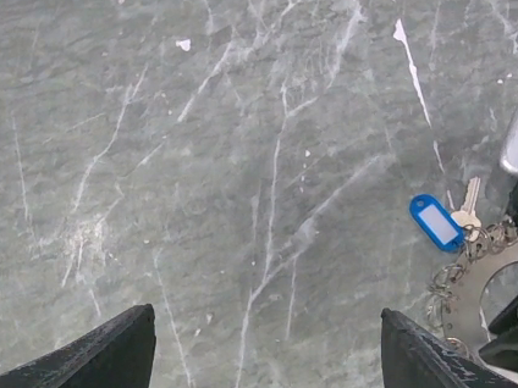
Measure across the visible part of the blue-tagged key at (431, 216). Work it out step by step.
Real size ≈ 5.0 cm
Edges: (415, 198), (459, 248)
Size in the image = sqrt((459 - 415)^2 + (248 - 198)^2) = 67 px
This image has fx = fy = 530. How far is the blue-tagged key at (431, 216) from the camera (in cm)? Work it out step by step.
Depth = focal length * real size / size in the image = 530 * 5.0 / 67 = 39.6 cm
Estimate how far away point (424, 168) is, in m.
0.407
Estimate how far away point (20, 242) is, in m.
0.377
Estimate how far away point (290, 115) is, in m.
0.413
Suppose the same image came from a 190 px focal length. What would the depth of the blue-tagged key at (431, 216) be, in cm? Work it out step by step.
Depth = focal length * real size / size in the image = 190 * 5.0 / 67 = 14.2 cm
